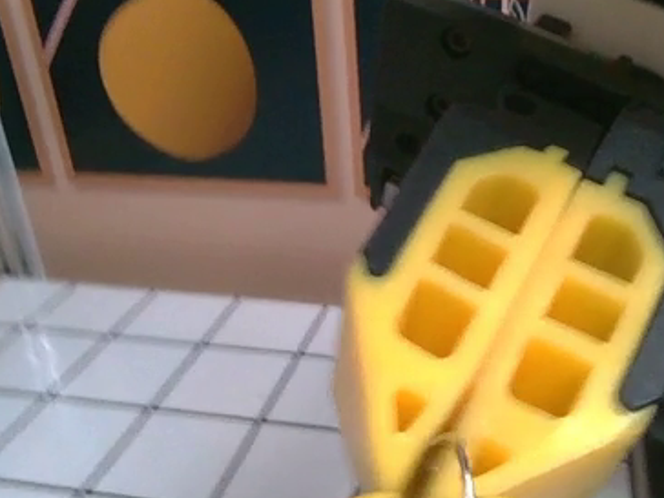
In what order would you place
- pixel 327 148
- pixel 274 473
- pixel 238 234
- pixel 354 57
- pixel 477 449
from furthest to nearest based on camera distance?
pixel 238 234
pixel 327 148
pixel 354 57
pixel 274 473
pixel 477 449

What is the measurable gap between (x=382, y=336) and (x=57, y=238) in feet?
2.916

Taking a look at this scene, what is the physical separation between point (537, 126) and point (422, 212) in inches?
1.13

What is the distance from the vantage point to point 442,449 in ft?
0.333

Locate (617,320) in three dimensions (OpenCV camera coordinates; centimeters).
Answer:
(4.4, 1.1, 10.7)

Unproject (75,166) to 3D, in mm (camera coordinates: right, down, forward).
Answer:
(-293, -94, 879)

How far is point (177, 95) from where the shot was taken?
0.801 m

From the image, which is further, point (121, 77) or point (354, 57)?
point (121, 77)

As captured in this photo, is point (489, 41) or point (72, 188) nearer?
point (489, 41)

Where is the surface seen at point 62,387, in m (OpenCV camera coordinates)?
(-0.239, 0.125, 0.679)

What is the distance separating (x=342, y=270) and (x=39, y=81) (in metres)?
0.393

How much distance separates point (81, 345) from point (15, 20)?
14.09 inches

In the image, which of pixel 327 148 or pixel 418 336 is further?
pixel 327 148

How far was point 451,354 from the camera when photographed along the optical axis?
10.7cm

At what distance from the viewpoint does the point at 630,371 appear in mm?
102

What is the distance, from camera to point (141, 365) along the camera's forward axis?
702 mm

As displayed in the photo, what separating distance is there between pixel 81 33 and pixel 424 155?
763 mm

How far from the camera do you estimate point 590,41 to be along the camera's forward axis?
0.471ft

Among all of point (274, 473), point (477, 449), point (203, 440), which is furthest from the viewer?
point (203, 440)

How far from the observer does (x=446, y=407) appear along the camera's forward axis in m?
0.103

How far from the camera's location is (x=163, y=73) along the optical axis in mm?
795

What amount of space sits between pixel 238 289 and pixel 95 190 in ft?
0.658

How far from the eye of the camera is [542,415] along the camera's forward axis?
101mm
